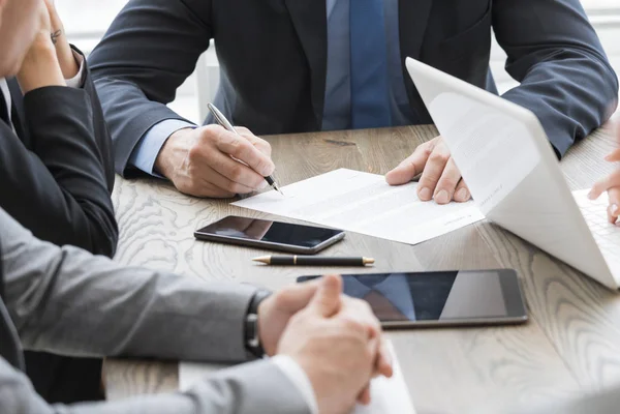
Please verify whether the lens is less than 220 cm from the white paper document at (365, 206).
Yes
Which of these two is further from the camera: point (421, 168), the wristwatch?
Point (421, 168)
How far does the silver pen at (231, 129) lie from the point of view of this shot (centimeters)?
164 cm
Say whether point (262, 270) sits closer to the lens than point (396, 36) does.
Yes
How far does the camera sit from point (68, 207) (centimeters)?
139 cm
